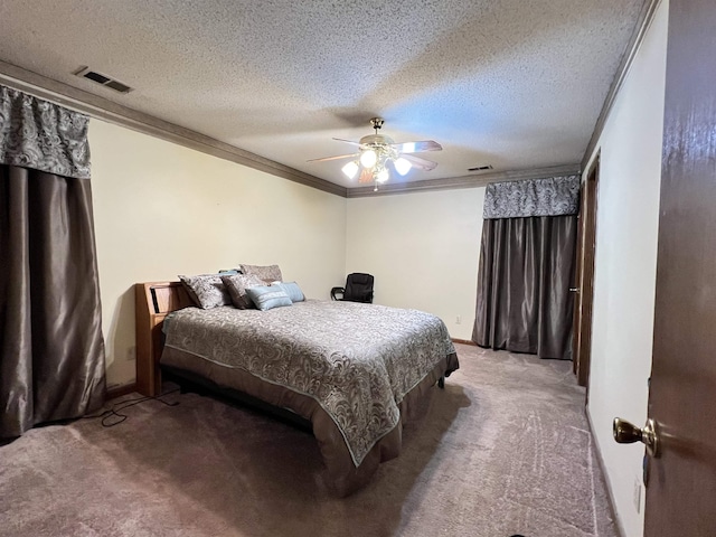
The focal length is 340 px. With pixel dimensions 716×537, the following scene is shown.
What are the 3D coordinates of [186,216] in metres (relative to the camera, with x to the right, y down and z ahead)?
(-1.71, -0.52, 3.39)

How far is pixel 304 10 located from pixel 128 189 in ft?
7.29

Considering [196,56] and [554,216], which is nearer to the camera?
[196,56]

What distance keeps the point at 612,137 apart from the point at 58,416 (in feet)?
13.9

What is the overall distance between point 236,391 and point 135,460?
66 cm

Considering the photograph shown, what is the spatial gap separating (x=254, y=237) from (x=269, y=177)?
31.9 inches

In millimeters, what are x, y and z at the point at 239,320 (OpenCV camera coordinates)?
(-893, 394, 2578)

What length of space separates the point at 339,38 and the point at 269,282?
2598 mm

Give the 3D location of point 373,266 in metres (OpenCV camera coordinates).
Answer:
(0.25, -0.03, 5.61)

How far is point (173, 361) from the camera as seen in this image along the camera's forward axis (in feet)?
8.96

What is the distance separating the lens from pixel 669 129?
2.31 ft

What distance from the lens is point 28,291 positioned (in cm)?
227

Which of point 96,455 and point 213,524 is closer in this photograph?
point 213,524

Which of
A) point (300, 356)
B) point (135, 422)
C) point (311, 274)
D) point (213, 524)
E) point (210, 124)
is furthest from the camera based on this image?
point (311, 274)

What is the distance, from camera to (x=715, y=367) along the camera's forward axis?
0.47 metres

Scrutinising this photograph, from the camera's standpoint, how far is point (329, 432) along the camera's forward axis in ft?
5.68

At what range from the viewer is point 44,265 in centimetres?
238

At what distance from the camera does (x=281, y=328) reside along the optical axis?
2361 millimetres

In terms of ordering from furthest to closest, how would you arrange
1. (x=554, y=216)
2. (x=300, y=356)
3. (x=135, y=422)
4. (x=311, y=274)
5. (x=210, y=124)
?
(x=311, y=274) → (x=554, y=216) → (x=210, y=124) → (x=135, y=422) → (x=300, y=356)

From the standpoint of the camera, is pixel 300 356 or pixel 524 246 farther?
pixel 524 246

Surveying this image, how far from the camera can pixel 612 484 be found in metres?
1.73

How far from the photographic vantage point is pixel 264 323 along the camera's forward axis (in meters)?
2.47

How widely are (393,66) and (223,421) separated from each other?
2699mm
